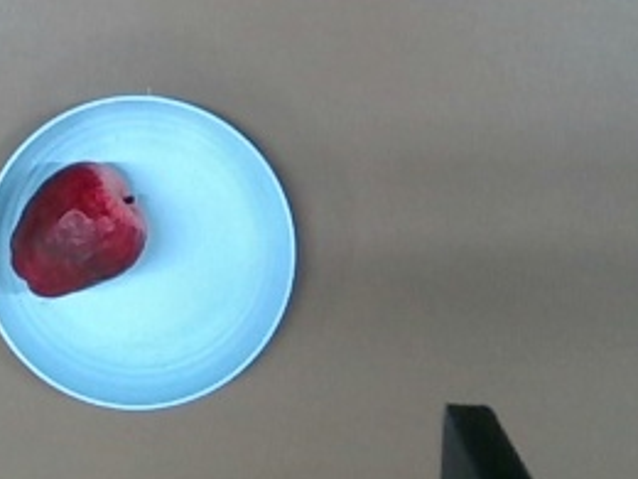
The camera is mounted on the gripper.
Operator: Is the dark red apple small enough across to fit a 2 inches opening? Reply YES or NO.
Robot: NO
Operator: What depth does the camera see the blue plate at (inches)? Tell me briefly.
Robot: The camera is 24 inches from the blue plate.
